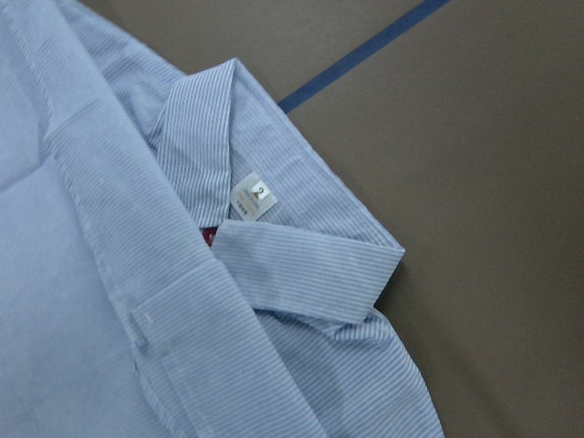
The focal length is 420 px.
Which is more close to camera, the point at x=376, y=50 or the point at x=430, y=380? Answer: point at x=430, y=380
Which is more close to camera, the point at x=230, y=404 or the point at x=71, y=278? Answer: point at x=230, y=404
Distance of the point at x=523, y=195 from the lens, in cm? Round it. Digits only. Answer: 23
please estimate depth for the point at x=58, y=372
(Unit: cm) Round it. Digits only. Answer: 26
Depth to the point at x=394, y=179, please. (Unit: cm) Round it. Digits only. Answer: 25
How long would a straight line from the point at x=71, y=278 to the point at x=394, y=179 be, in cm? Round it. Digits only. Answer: 21
